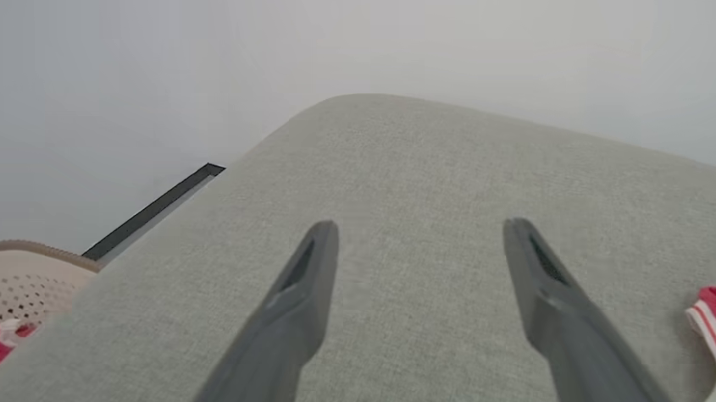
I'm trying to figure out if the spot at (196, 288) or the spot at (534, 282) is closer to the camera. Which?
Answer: The spot at (534, 282).
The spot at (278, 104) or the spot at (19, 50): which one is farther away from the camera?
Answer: The spot at (278, 104).
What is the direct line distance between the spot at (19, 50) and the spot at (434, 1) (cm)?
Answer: ~57.6 centimetres.
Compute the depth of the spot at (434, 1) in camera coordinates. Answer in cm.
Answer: ~55.5 centimetres.
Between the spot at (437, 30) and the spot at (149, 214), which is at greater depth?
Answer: The spot at (149, 214).
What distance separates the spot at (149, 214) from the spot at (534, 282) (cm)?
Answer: ~96.7 centimetres.
